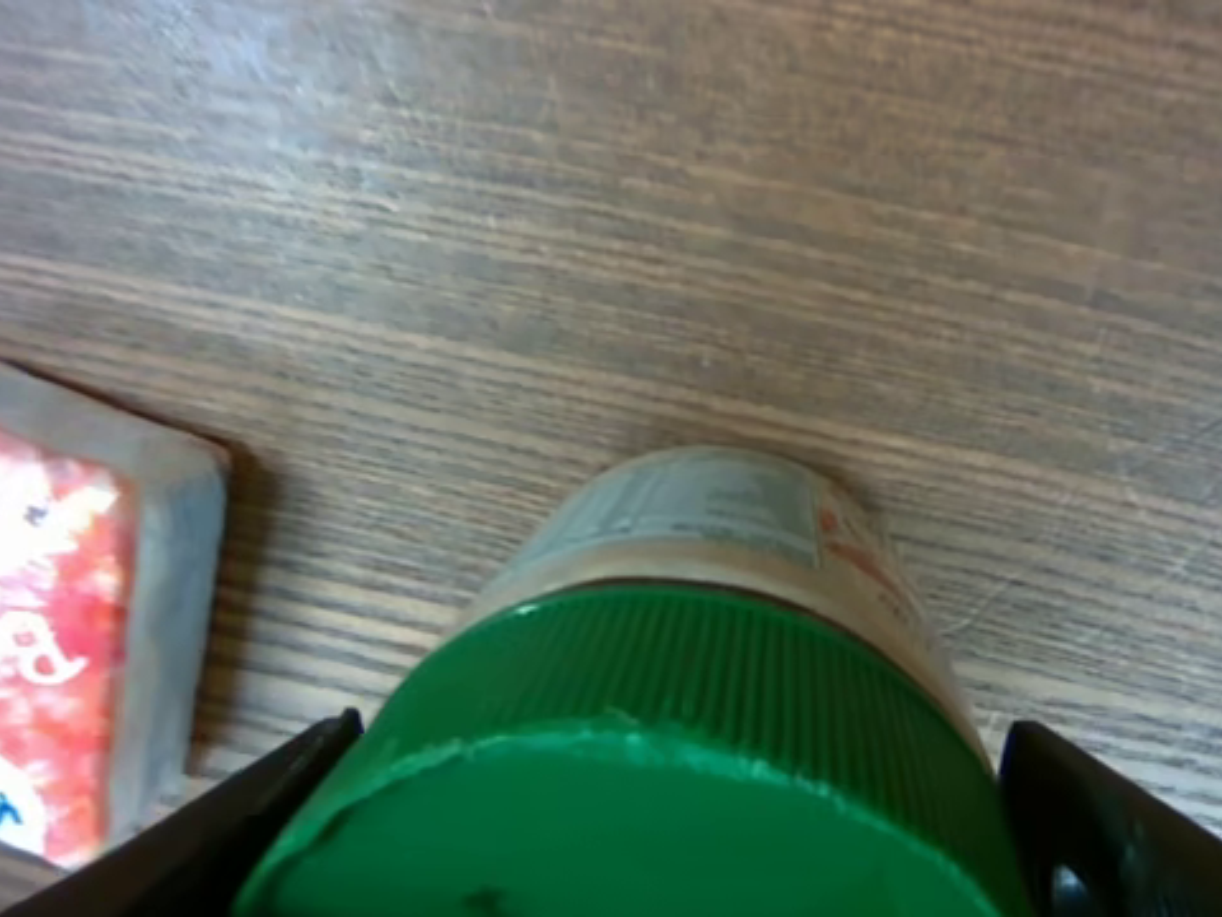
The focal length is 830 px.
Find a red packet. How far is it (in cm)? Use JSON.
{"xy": [3, 612], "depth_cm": 12.3}
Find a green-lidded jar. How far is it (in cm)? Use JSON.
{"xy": [716, 546], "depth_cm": 8.7}
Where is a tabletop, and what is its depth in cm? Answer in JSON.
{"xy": [945, 179], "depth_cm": 11.9}
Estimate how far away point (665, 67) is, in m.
0.120
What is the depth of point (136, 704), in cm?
13.5
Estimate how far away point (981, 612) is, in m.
0.134
